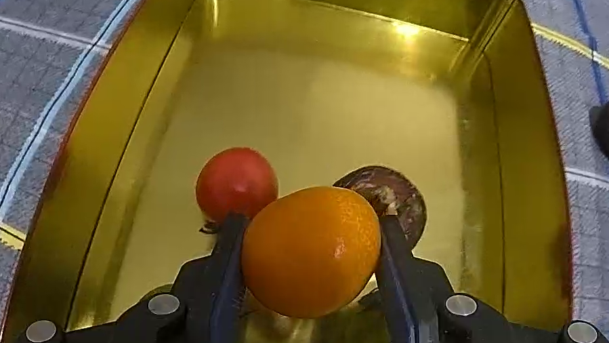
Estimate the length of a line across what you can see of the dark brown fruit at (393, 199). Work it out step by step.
Actual span ≈ 3.5 cm
Endpoints: (355, 169), (425, 226)
Span in the image = √((425 - 355)² + (226 - 169)²) = 90 px
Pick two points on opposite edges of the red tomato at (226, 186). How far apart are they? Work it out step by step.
Actual span ≈ 3.0 cm
Endpoints: (195, 194), (275, 174)
Span in the image = √((275 - 195)² + (194 - 174)²) = 82 px
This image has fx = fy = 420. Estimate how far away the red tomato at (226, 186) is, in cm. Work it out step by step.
Depth = focal length · actual span / span in the image = 420 · 3.0 / 82 = 15.4 cm
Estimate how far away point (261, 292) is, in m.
0.097
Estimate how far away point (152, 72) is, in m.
0.185
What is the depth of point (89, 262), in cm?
14.2
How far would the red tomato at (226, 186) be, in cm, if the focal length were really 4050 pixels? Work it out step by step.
Depth = focal length · actual span / span in the image = 4050 · 3.0 / 82 = 148.2 cm
